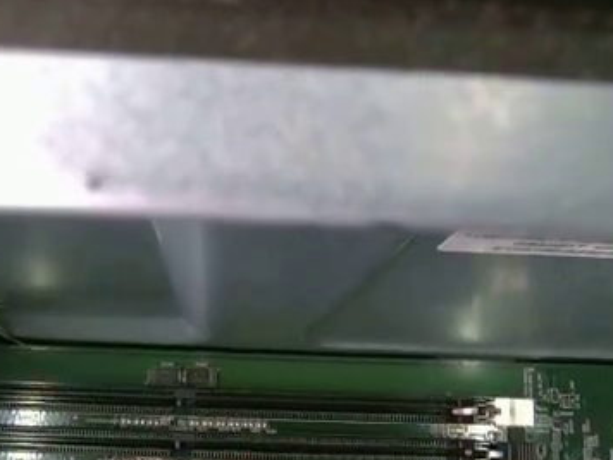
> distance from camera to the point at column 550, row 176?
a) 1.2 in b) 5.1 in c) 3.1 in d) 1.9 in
a
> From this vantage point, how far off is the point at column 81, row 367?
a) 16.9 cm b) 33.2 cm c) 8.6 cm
a
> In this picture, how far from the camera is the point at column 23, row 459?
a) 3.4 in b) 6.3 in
b
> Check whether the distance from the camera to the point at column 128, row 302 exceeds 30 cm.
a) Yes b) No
b
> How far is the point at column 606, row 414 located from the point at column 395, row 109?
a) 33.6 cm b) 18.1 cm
b
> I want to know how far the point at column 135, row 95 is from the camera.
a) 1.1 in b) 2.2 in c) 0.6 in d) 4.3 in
a
